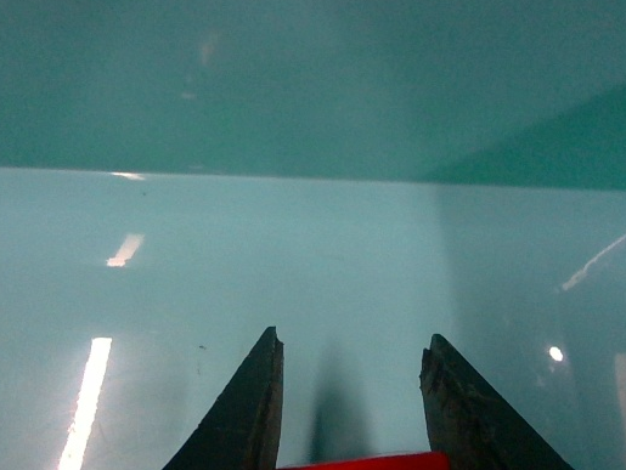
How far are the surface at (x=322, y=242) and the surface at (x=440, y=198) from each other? 0.041 m.
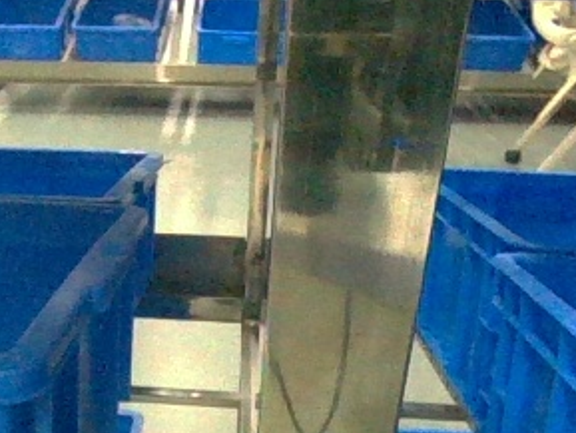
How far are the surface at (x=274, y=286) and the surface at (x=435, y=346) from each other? 0.648 m.
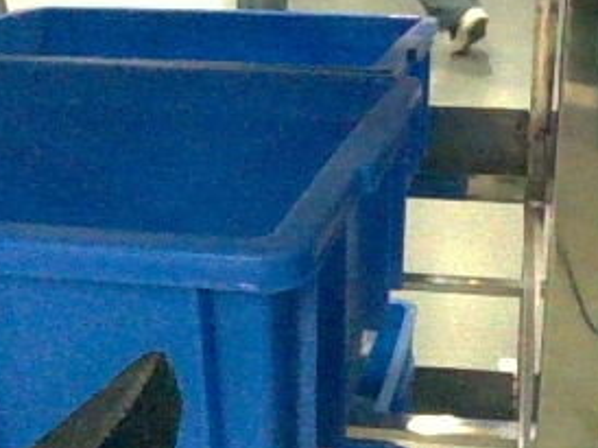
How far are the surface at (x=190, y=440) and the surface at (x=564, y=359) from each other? 0.198 m.
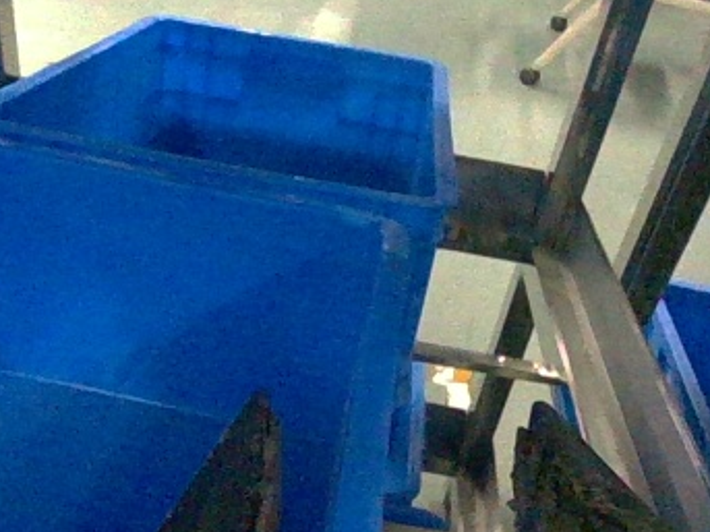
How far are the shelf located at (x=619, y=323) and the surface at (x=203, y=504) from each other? 0.699 m.
